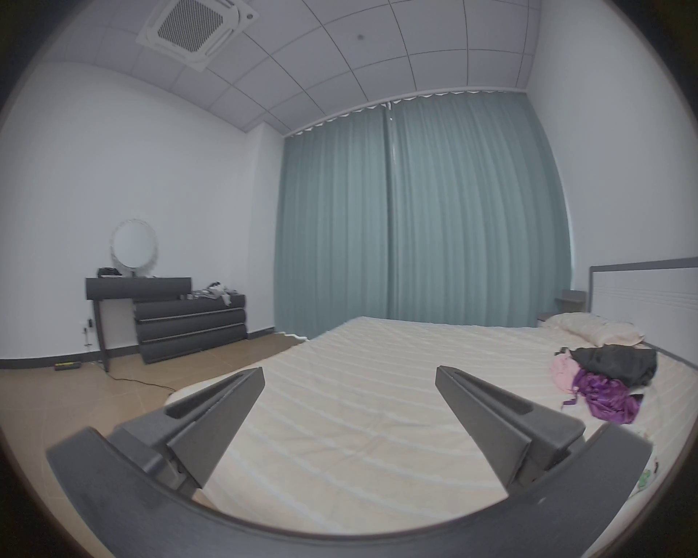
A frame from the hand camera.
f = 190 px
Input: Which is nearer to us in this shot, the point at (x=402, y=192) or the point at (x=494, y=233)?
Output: Going with the point at (x=494, y=233).
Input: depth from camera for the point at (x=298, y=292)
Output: Estimated at 2.2 metres.
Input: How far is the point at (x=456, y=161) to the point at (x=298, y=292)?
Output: Straight line: 2.2 metres.
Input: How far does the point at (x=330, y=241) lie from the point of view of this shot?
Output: Roughly 2.0 metres.
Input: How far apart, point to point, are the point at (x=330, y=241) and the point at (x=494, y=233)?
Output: That's roughly 1.6 metres.
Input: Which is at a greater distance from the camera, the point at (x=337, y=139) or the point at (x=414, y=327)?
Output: I think the point at (x=337, y=139).
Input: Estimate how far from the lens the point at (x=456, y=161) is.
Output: Looks like 1.5 metres.
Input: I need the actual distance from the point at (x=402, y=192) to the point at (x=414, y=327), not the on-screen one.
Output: roughly 1.3 metres
